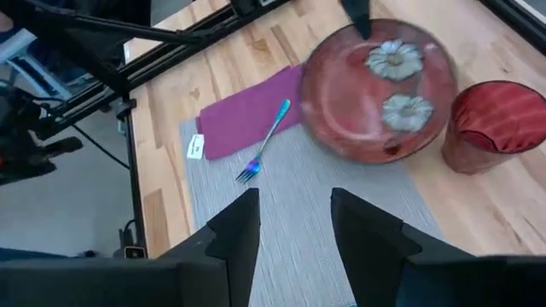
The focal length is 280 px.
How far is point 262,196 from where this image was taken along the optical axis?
0.47m

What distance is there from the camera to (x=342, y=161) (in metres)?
0.45

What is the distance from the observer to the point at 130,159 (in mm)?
601

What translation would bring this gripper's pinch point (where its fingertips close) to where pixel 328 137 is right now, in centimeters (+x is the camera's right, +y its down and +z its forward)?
(7.1, -4.2, 28.4)

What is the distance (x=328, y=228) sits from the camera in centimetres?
41.5

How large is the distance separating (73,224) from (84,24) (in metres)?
1.45

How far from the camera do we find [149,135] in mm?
609

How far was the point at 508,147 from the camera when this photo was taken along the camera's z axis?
35.0 cm

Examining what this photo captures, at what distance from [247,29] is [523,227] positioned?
1.982 feet

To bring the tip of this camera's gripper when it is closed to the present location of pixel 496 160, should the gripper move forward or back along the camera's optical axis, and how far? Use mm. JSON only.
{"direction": "forward", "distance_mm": 198}

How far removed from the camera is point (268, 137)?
0.51 metres

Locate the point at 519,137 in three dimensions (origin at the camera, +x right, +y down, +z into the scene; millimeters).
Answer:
(301, -20, 331)

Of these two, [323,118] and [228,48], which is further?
[228,48]

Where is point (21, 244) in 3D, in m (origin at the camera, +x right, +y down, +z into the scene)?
(-1.493, 0.540, 1.652)

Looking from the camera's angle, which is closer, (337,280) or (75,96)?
(337,280)

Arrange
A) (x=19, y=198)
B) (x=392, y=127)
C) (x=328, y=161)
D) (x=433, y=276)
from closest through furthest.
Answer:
(x=433, y=276) → (x=392, y=127) → (x=328, y=161) → (x=19, y=198)

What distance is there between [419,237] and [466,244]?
1.228 feet

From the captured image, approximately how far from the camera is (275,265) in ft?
1.38

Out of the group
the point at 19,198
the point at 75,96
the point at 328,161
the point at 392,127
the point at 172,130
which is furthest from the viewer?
the point at 19,198

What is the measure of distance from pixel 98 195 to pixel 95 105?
113.0 centimetres

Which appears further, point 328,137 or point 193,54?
point 193,54

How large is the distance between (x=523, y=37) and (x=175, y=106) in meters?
0.64

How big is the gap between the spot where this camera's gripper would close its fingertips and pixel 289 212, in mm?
344

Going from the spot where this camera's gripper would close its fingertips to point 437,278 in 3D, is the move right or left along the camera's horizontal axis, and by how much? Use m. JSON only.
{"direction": "right", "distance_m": 0.020}

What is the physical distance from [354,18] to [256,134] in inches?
9.80

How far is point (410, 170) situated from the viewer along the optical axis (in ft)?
1.35

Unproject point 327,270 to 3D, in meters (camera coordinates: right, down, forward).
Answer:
(0.082, 0.166, 0.396)
